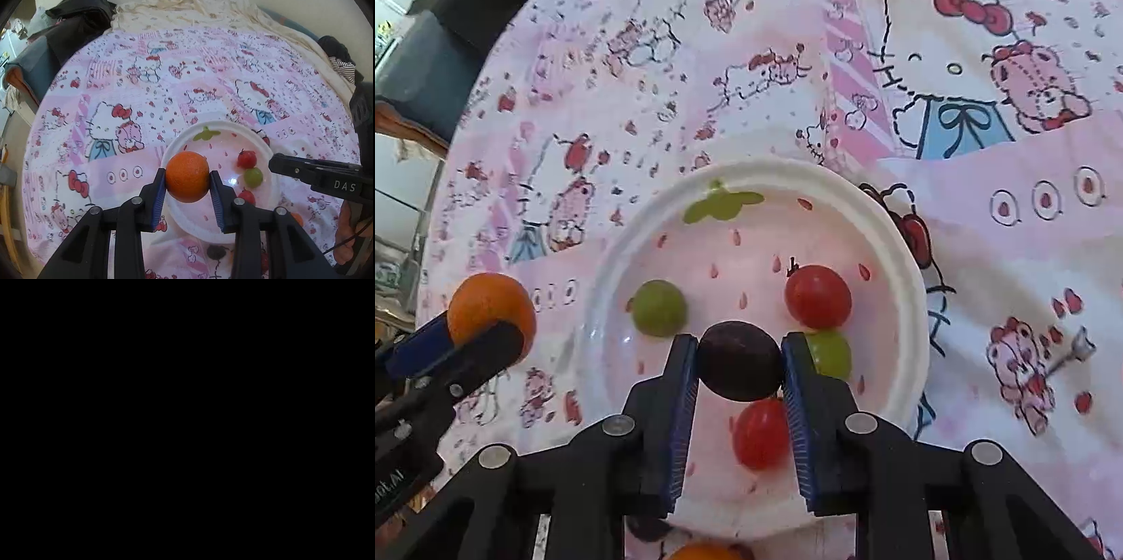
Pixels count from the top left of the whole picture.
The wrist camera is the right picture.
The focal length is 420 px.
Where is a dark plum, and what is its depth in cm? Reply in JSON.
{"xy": [740, 358], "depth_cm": 11.4}
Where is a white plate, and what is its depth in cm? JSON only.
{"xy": [899, 265], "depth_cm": 17.5}
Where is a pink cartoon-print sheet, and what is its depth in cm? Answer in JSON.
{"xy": [1061, 210], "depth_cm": 14.2}
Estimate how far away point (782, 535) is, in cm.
16.5
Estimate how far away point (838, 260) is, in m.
0.21
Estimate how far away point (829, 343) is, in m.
0.18
